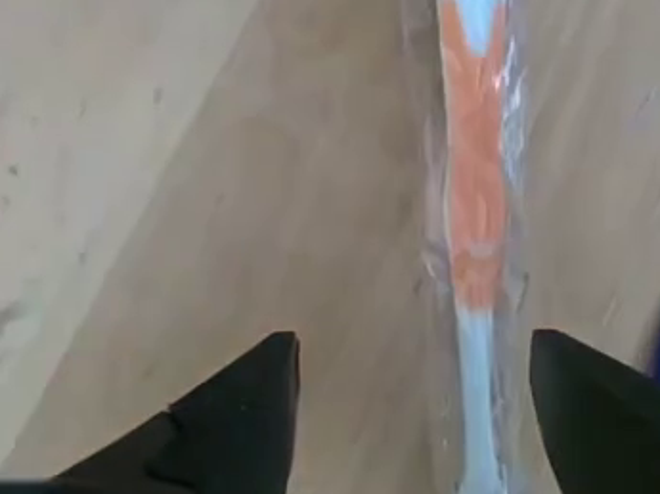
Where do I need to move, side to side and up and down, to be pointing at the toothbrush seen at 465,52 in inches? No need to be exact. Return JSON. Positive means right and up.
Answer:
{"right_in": 0, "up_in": 2}
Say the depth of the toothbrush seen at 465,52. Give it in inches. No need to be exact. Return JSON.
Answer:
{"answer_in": 5}
